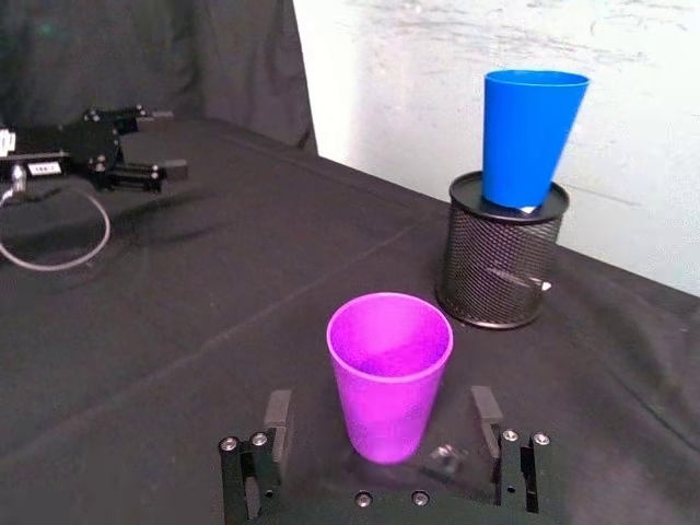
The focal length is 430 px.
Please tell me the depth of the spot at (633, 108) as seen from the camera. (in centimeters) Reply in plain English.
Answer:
The distance from the camera to the spot at (633, 108) is 56.4 cm.
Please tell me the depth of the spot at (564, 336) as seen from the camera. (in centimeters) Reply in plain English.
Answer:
The distance from the camera to the spot at (564, 336) is 32.4 cm.
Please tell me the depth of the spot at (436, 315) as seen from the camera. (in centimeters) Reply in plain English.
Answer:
The distance from the camera to the spot at (436, 315) is 22.5 cm.
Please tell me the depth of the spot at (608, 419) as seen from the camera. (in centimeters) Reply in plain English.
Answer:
The distance from the camera to the spot at (608, 419) is 26.3 cm.
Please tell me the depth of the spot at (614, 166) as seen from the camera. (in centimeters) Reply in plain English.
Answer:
The distance from the camera to the spot at (614, 166) is 61.0 cm.
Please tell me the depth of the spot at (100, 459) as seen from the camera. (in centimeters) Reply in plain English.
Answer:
The distance from the camera to the spot at (100, 459) is 25.0 cm.
